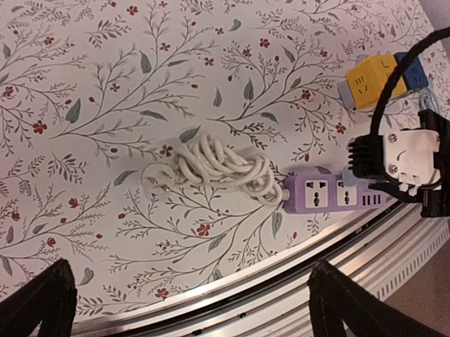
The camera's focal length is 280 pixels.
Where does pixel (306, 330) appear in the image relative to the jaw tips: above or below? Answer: Below.
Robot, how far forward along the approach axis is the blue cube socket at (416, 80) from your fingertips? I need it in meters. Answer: 0.255 m.
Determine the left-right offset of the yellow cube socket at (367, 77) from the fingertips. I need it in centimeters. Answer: Right 23.6 cm.
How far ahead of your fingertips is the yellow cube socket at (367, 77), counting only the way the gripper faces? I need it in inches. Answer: 10.2 in.
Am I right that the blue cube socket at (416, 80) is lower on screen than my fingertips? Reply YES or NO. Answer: NO.
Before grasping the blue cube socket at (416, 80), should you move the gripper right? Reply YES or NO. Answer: YES.
